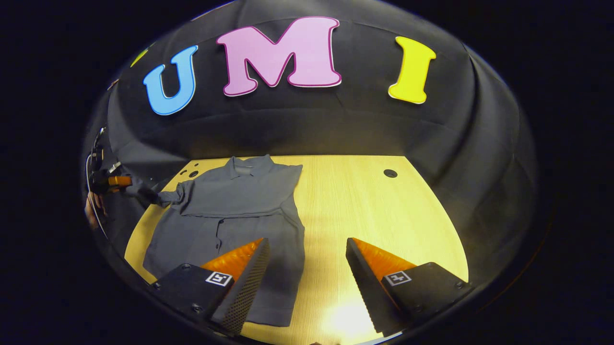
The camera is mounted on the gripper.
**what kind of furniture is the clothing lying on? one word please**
table

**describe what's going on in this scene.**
a dark grey shirt is laid out on a light wood table, with one sleeve folded across it. two gripper fingers with orange parts reach in from the bottom, and another robot arm seems to be at the left. big colorful letters spelling umi hang on a black curtain behind.

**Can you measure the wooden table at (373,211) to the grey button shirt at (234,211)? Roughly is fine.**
15 inches

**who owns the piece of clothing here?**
can't tell from the photo

